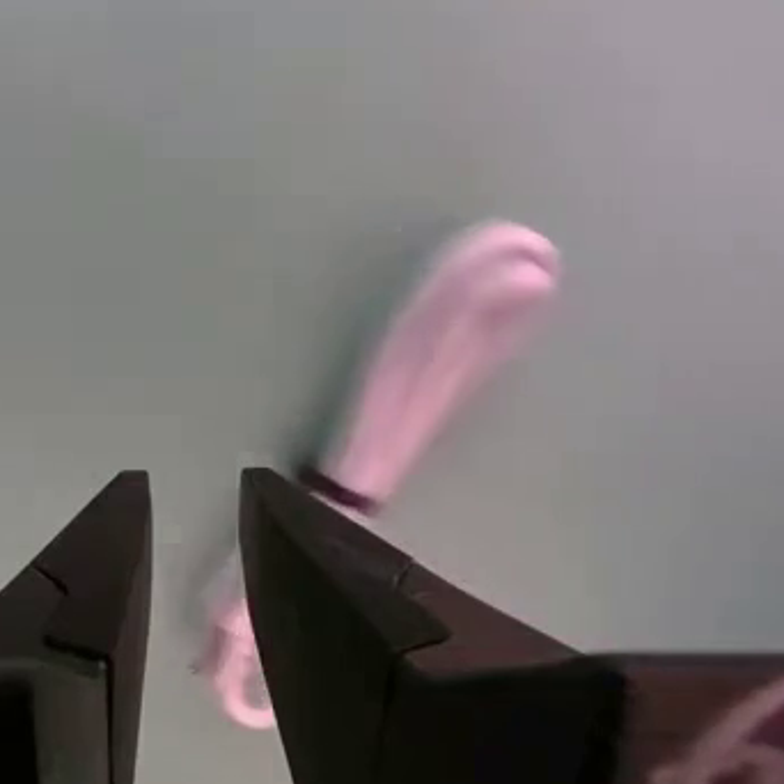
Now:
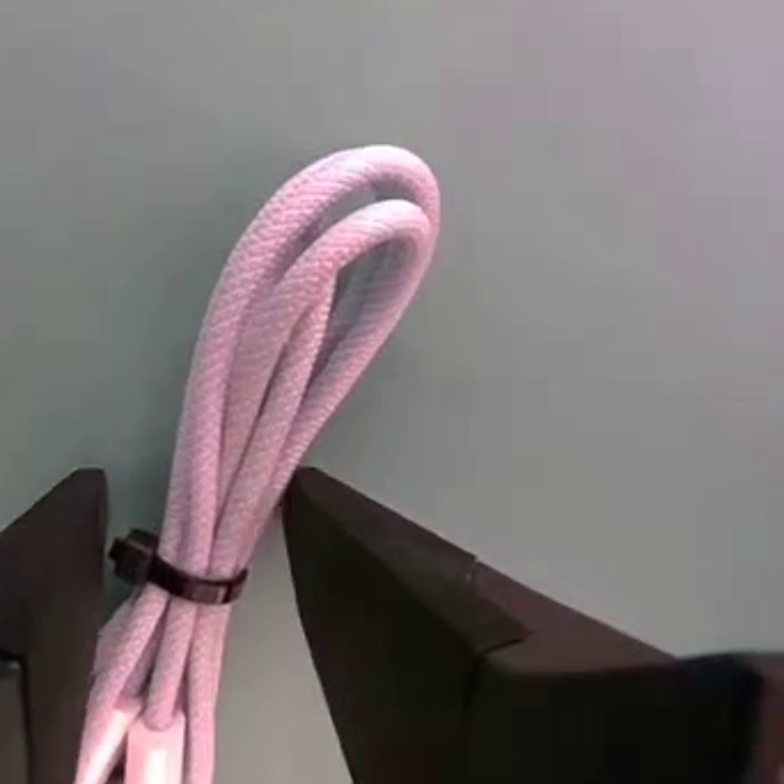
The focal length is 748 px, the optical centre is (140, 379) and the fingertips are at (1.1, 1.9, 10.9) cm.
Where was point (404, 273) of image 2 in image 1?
[517, 322]
